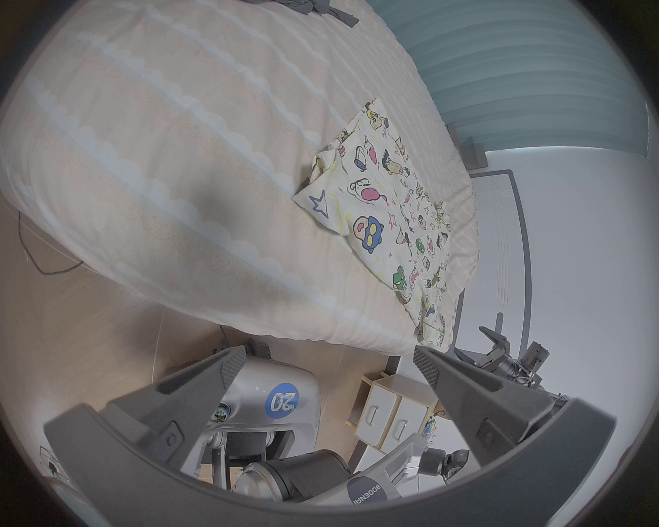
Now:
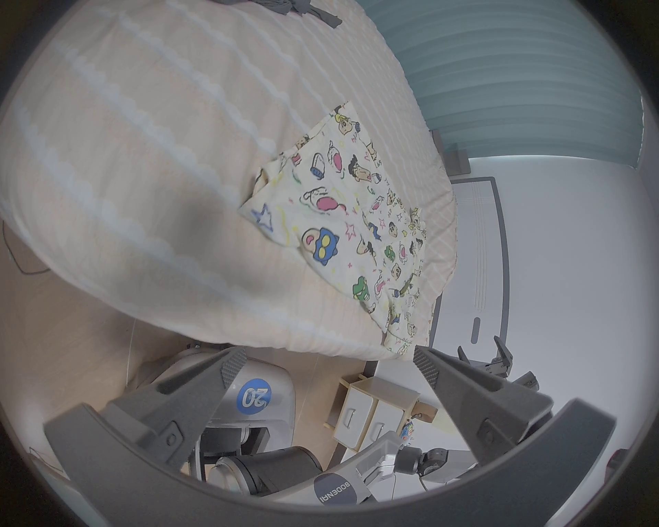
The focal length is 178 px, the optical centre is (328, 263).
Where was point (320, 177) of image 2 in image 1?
[363, 169]
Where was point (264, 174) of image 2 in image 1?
[320, 162]
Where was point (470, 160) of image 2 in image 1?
[486, 153]
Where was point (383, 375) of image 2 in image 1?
[405, 372]
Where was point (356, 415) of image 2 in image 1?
[379, 413]
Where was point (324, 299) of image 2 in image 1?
[366, 288]
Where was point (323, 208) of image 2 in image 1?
[367, 199]
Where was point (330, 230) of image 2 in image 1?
[377, 218]
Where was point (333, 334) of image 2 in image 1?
[372, 324]
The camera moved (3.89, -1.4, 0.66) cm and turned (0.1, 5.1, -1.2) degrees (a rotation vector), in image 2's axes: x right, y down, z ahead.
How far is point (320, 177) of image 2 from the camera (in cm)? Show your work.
Same point in image 1: (363, 169)
Lens distortion: too large to triangulate
Depth by eye ≈ 21.3 cm
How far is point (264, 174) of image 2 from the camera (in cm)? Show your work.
Same point in image 1: (320, 162)
Lens distortion: too large to triangulate
Depth by eye ≈ 15.0 cm
